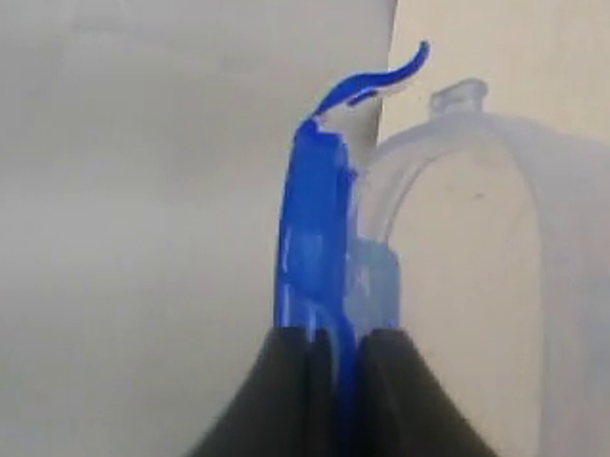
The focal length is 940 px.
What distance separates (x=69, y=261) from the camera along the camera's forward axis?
519 mm

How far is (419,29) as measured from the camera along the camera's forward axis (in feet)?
1.76

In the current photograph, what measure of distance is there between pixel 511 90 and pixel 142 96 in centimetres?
20.6

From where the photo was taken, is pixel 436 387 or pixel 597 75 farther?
pixel 597 75

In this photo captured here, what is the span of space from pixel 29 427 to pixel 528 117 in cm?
30.9

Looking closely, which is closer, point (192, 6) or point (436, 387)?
point (436, 387)

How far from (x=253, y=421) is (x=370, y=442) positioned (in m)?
0.01

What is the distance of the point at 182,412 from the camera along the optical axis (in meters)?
0.55

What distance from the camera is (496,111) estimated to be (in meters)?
0.46

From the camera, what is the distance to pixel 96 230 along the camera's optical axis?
0.52 meters

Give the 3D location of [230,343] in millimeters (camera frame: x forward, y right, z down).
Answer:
(556, -43, 67)

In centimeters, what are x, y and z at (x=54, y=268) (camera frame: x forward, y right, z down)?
(51.7, -13.4, 2.1)

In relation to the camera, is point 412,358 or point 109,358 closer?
point 412,358

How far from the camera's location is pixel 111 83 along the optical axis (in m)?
0.52

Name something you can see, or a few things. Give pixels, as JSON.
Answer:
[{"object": "small rounded-square blue plastic lid", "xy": [316, 226]}]

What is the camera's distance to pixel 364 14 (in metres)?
0.57

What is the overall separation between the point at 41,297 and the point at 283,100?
6.90 inches

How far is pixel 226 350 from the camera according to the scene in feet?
1.82
